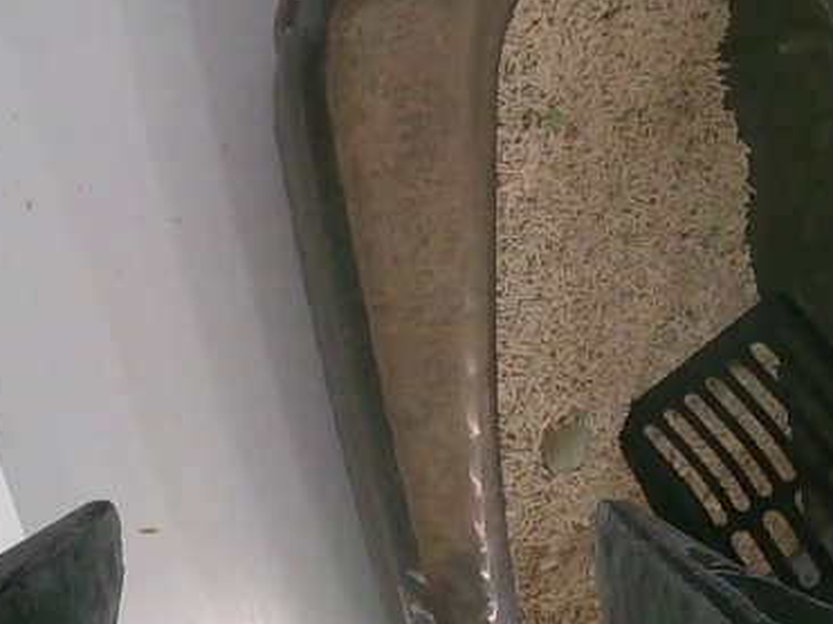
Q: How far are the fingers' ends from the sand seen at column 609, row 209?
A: roughly 0.27 meters
